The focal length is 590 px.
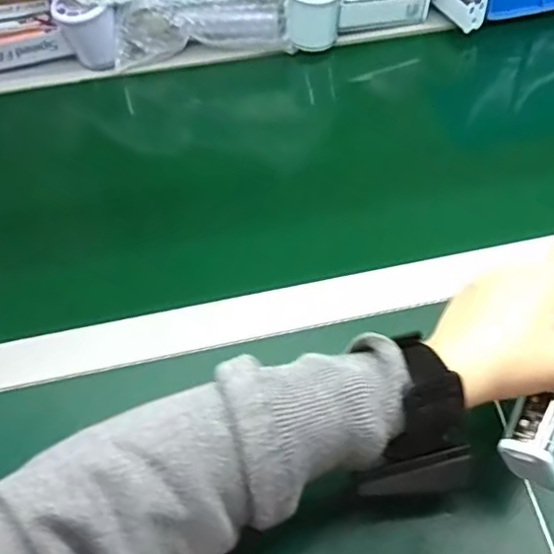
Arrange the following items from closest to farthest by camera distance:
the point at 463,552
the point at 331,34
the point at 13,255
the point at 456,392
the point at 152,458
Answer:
the point at 152,458 < the point at 456,392 < the point at 463,552 < the point at 331,34 < the point at 13,255

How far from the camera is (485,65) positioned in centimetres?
66.6

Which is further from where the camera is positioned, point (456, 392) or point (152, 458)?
point (456, 392)

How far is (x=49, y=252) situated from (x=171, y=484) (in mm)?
531

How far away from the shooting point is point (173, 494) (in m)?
0.258

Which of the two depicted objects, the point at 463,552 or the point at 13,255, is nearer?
the point at 463,552

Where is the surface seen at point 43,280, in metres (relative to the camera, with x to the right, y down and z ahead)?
(-0.270, 0.008, 0.738)

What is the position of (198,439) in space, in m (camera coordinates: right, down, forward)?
(-0.034, 0.075, 0.269)

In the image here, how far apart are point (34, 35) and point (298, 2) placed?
10.59 inches

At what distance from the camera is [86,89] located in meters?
0.678

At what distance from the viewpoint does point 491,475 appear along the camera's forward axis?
1.171 feet

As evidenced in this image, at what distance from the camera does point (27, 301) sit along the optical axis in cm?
76.2

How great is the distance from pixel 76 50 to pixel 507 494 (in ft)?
1.910

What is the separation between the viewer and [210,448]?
26.8cm

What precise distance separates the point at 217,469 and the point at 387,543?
0.151m

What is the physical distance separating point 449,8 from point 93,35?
0.365 m

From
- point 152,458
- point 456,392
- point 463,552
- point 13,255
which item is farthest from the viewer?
point 13,255

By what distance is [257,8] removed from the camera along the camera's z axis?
0.591 m

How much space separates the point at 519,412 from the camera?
0.313 metres

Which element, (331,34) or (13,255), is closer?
(331,34)

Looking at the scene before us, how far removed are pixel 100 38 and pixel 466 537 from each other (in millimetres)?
571

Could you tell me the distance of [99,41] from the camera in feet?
2.090

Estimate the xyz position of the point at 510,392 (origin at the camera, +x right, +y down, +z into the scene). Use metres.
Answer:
(0.127, 0.063, 0.300)
